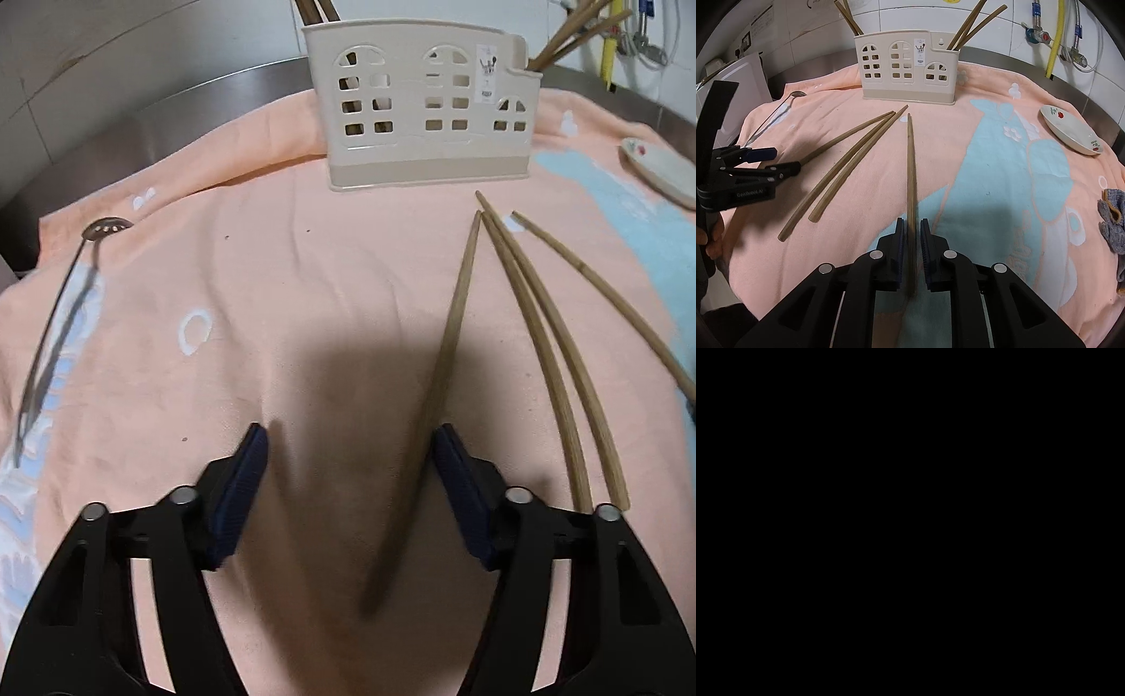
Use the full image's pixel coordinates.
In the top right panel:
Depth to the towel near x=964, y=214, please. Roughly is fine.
Approximately 14 cm
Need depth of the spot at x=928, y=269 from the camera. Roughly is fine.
Approximately 7 cm
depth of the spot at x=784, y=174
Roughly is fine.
Approximately 14 cm
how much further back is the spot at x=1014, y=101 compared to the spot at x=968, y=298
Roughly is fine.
Approximately 27 cm
